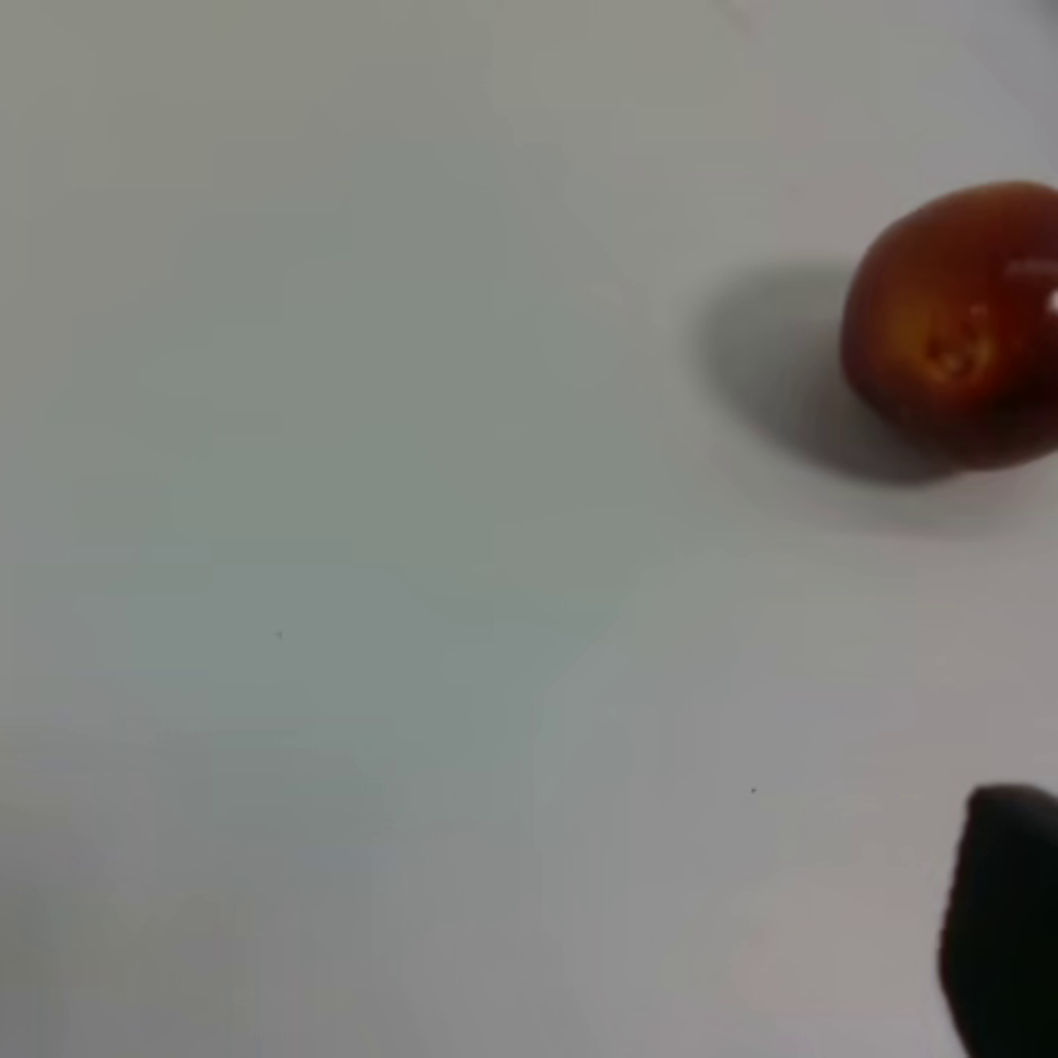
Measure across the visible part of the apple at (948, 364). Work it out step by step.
Physical size ≈ 7.2 cm
Endpoints: (948, 195), (948, 461)
Size in the image = 461 − 195 = 266 px
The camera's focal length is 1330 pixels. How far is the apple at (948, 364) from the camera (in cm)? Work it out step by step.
Depth = focal length × physical size / size in the image = 1330 × 7.2 / 266 = 36.0 cm
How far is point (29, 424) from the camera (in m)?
0.399
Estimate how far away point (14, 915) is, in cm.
32.5
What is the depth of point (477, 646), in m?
0.365
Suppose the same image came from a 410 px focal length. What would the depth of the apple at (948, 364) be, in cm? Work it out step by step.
Depth = focal length × physical size / size in the image = 410 × 7.2 / 266 = 11.1 cm
